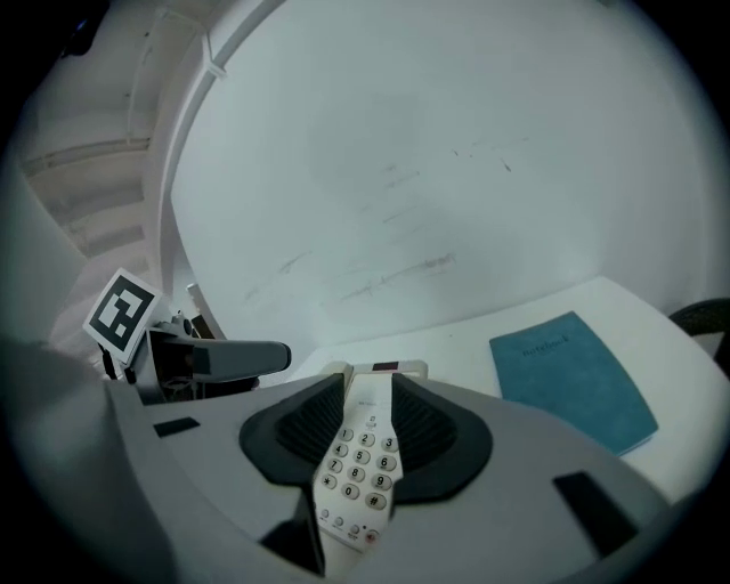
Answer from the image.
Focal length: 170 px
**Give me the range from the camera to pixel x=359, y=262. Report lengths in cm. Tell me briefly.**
It's 39.4 cm away.

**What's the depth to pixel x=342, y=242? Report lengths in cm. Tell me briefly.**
Close to 39.1 cm.

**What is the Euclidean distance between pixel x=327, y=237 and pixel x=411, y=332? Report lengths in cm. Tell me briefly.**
Around 30.4 cm.

